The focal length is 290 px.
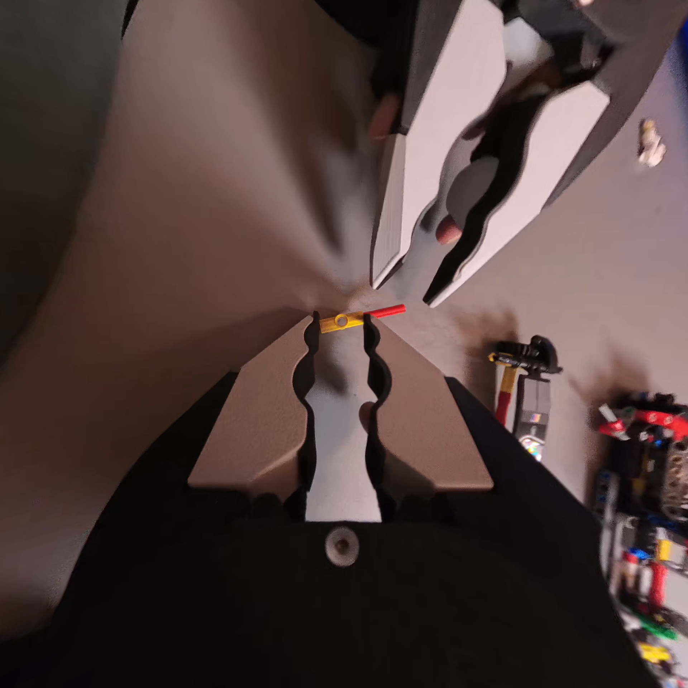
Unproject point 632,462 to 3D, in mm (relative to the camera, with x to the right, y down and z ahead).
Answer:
(200, 83, 200)

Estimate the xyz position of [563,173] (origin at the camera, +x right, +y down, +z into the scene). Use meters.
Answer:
(0.093, -0.072, 0.122)

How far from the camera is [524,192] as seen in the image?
123mm

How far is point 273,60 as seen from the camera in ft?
0.528

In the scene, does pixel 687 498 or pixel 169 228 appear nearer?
pixel 169 228

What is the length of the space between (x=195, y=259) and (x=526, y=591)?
163 millimetres

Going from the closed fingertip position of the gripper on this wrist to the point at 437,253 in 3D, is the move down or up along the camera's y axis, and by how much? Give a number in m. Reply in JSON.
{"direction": "up", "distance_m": 0.044}

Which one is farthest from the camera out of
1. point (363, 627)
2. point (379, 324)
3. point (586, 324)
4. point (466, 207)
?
point (586, 324)

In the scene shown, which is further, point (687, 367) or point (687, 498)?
point (687, 367)

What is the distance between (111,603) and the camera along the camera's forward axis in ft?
0.147

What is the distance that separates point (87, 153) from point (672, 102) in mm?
464

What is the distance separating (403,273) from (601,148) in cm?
9.8

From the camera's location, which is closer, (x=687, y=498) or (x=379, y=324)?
(x=379, y=324)

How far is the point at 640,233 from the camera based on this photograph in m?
0.245

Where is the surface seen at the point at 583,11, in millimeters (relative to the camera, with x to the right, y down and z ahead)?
(77, -106, 92)

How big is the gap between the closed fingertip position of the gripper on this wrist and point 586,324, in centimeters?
19.7

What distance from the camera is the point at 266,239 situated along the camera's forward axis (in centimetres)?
15.4

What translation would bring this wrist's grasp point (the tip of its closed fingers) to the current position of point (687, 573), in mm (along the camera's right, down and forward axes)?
(191, 142, 8)

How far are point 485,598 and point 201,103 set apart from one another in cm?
21.5

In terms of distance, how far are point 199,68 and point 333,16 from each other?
9.0cm

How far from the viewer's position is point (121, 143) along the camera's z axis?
5.38 inches

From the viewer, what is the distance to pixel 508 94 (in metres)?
0.128

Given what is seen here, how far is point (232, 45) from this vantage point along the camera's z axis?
0.155 metres

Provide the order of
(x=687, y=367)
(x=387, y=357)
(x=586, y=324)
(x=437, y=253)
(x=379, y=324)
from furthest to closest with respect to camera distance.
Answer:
(x=687, y=367) → (x=586, y=324) → (x=437, y=253) → (x=379, y=324) → (x=387, y=357)

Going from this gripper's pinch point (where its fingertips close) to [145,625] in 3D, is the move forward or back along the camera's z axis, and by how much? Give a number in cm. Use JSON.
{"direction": "back", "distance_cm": 11.2}

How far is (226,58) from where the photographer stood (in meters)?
0.154

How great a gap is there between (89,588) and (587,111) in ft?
0.648
